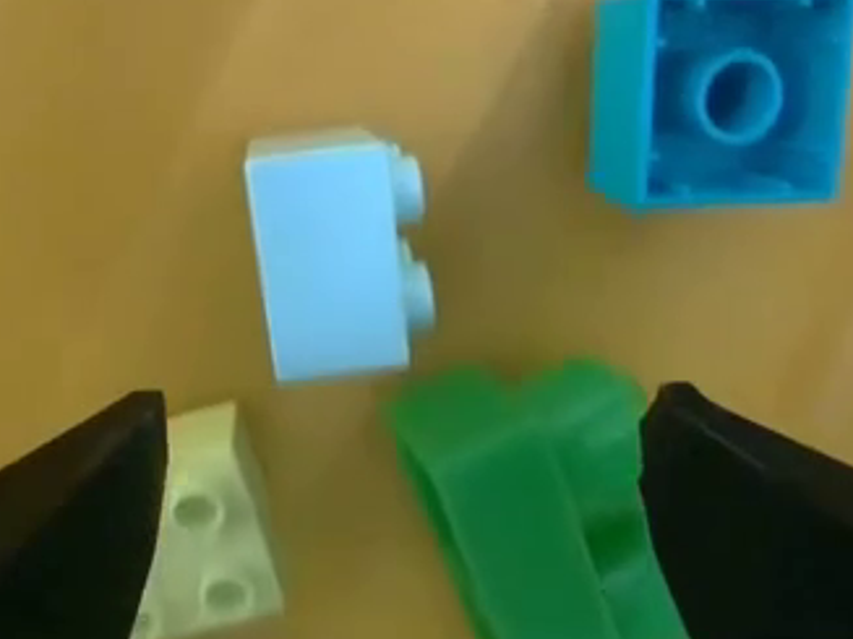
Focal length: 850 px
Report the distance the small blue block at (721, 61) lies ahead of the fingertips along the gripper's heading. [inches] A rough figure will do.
1in
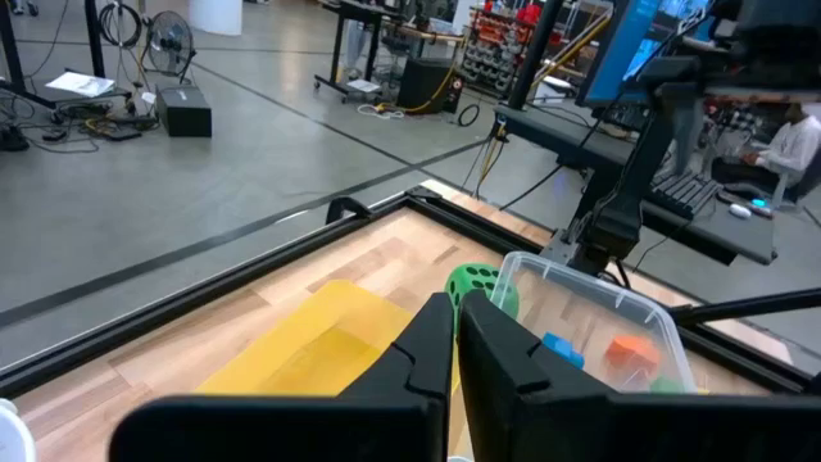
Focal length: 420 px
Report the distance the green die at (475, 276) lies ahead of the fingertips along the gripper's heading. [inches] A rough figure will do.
16in
